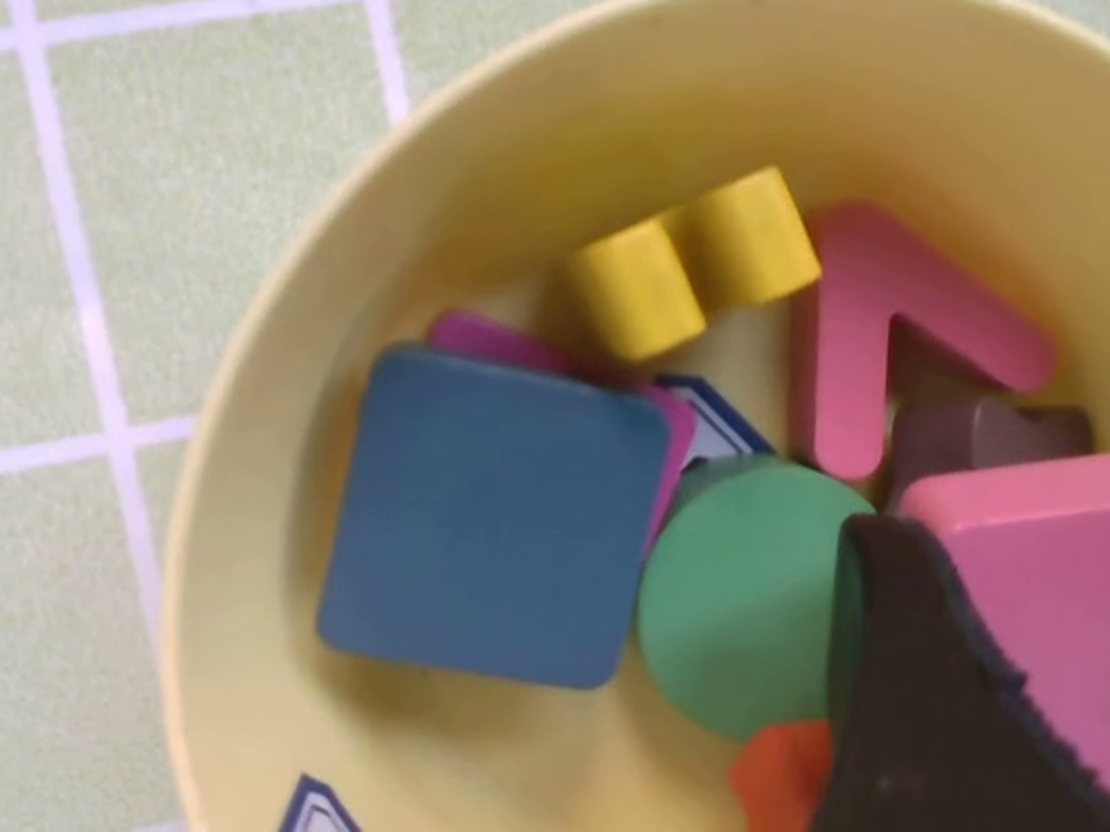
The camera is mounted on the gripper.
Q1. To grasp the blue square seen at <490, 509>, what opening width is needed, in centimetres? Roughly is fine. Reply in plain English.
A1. The blue square seen at <490, 509> is approximately 3 centimetres in width.

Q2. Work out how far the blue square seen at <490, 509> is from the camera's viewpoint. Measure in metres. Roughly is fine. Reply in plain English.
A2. The blue square seen at <490, 509> sits 0.13 metres from the camera.

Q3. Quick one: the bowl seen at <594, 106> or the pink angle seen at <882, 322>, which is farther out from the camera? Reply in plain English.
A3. For the pink angle seen at <882, 322> versus the bowl seen at <594, 106>, the deeper object is the pink angle.

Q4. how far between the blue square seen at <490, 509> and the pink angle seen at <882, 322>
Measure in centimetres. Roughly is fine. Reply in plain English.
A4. Taking depth into account, the blue square seen at <490, 509> and the pink angle seen at <882, 322> are 5 centimetres apart.

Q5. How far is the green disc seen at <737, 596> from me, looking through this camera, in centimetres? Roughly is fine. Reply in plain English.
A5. The green disc seen at <737, 596> sits 14 centimetres from the camera.

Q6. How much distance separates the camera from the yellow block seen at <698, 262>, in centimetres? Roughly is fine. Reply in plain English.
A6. From the lens, the yellow block seen at <698, 262> is about 13 centimetres away.

